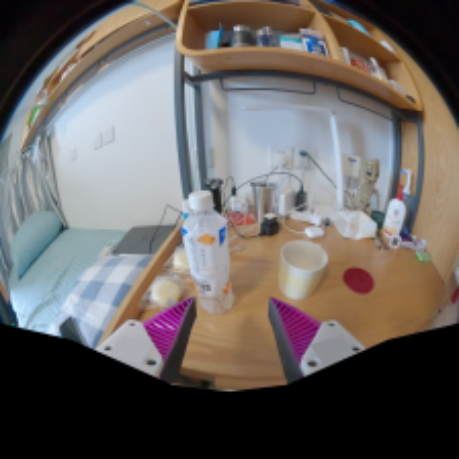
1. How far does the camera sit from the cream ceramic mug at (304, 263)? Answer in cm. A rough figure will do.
34 centimeters
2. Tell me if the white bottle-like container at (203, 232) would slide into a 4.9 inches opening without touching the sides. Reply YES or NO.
YES
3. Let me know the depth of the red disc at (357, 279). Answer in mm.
315 millimeters
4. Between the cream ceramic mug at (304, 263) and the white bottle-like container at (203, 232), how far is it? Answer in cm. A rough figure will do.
24 centimeters
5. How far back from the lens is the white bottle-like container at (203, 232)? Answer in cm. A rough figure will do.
20 centimeters
